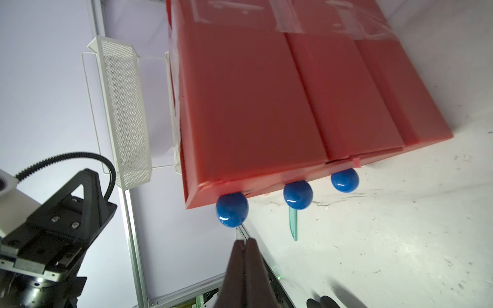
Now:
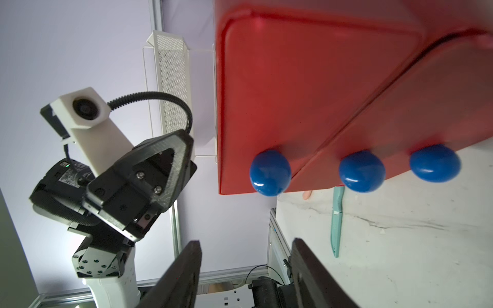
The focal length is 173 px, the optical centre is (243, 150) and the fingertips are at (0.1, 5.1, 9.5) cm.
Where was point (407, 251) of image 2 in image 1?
[343, 219]
